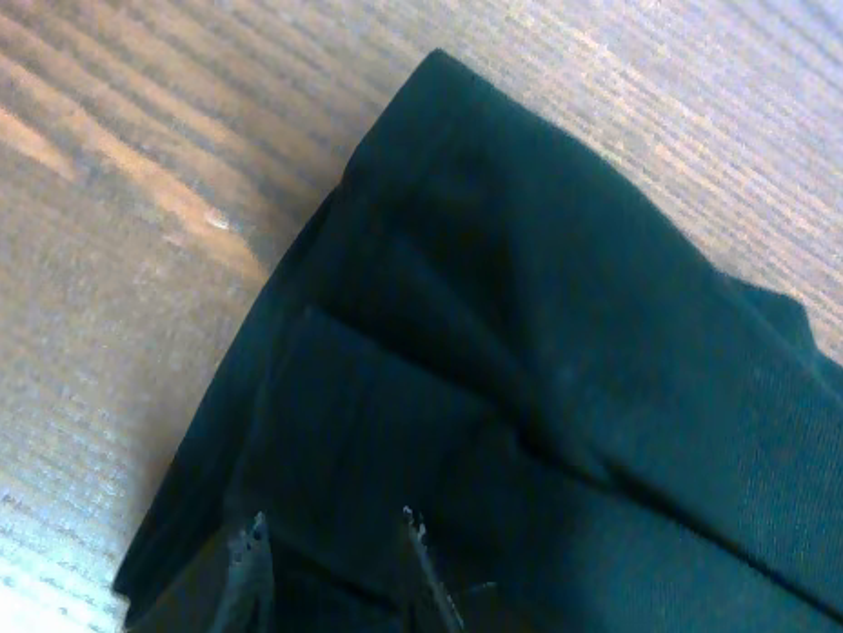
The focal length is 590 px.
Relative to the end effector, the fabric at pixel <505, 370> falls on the right.
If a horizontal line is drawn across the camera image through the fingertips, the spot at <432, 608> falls below it.
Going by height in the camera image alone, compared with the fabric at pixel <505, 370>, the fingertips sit lower.
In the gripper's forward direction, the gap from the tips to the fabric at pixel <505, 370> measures 6.5 centimeters.
